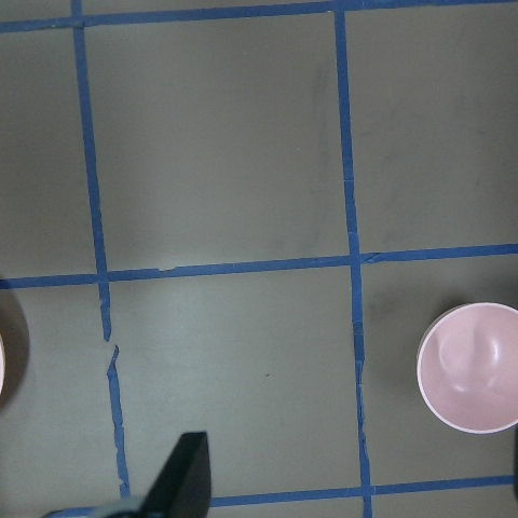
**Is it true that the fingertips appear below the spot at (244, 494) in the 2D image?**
No.

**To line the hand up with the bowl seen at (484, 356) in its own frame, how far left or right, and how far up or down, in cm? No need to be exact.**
You'd move 15 centimeters to the right and 7 centimeters down.

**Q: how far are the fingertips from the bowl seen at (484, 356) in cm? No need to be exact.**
It measures 37 centimeters.

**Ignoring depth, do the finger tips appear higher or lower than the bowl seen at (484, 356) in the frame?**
The finger tips are lower in the frame.

